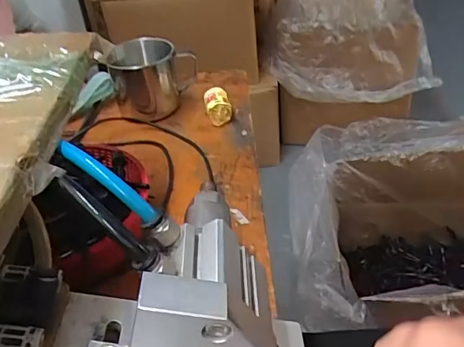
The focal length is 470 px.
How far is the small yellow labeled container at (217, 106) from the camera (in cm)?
48.9
